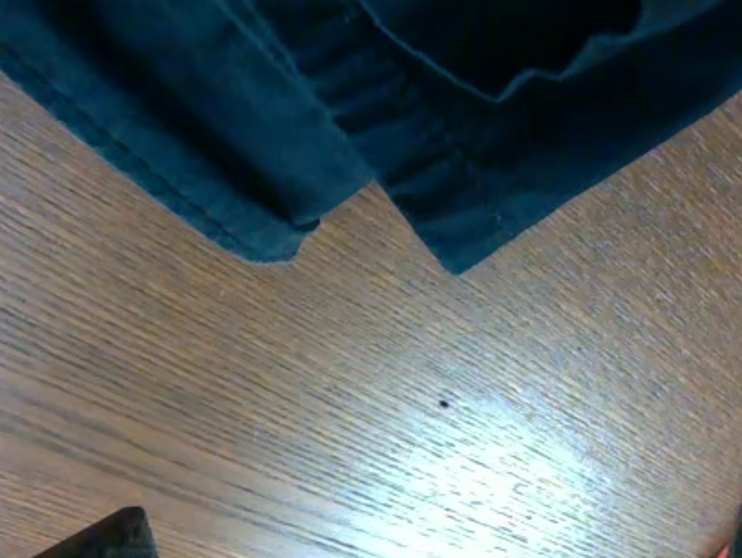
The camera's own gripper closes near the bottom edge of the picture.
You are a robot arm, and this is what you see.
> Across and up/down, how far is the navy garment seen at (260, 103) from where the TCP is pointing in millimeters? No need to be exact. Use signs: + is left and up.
[+28, +63]
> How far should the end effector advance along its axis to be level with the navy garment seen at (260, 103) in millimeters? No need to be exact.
25
